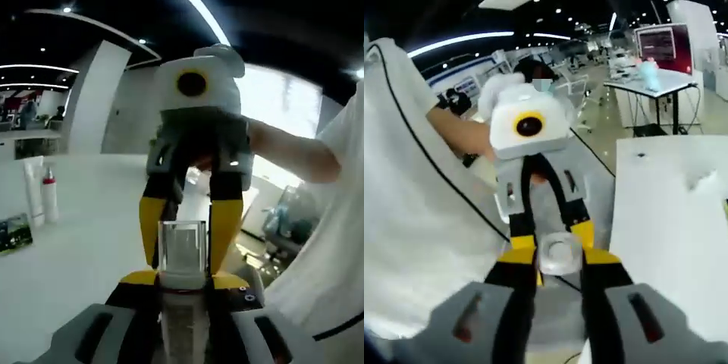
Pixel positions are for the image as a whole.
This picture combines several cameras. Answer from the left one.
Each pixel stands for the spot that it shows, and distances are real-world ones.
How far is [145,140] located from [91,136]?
1.013 meters

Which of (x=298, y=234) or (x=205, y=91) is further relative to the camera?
(x=298, y=234)

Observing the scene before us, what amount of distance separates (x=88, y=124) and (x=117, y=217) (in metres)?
2.511

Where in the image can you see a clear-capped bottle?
(180, 250)

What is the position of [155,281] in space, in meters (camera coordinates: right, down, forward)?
(-0.016, 0.058, 0.082)

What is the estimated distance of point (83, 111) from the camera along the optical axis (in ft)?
6.831

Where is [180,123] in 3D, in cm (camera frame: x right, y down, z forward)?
(-0.1, -5.6, 14.6)

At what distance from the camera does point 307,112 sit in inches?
63.18

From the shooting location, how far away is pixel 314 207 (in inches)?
57.80

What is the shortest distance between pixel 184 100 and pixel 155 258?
12.1 centimetres

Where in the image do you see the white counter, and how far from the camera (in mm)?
(80, 250), 293 mm

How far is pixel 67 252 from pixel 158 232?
32.7 centimetres

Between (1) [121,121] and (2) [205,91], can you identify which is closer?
(2) [205,91]

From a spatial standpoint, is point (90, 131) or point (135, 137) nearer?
point (90, 131)

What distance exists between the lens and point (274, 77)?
1764mm

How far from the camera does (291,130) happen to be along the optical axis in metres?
1.767

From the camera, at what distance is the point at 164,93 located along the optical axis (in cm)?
12.0

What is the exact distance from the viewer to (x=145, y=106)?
9.344 feet

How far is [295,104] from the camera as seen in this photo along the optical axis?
1.683 m

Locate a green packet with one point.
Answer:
(14, 231)
